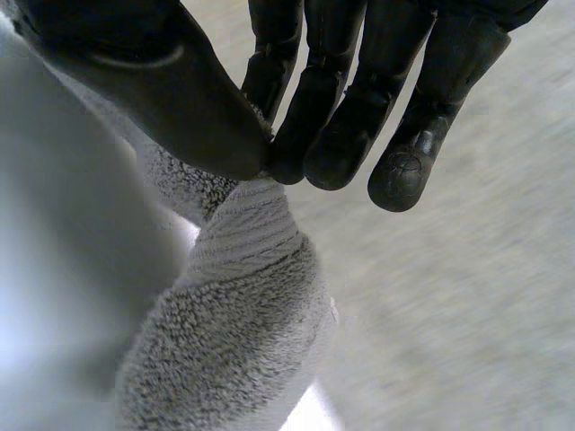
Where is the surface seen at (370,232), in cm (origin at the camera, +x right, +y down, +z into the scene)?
(13.9, 3.1, 57.0)

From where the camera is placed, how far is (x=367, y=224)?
1.880 feet

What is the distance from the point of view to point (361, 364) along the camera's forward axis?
0.547 m

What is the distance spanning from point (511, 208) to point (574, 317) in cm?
16.1

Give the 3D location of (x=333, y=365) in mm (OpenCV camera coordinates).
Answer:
(79, 244, 561)

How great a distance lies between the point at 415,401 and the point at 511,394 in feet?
0.415

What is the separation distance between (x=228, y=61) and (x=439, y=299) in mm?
584

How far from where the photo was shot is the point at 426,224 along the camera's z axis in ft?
1.780

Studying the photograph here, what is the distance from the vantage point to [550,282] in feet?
1.569

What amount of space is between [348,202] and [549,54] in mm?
365

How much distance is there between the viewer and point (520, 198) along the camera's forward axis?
504mm

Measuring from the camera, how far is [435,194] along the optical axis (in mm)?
544

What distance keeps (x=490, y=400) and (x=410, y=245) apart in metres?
0.236

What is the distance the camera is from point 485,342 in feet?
1.623

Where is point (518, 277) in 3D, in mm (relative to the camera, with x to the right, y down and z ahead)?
(328, 90, 491)

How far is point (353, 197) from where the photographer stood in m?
0.587

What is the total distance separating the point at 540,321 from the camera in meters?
0.476

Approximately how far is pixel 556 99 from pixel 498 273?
0.265 metres
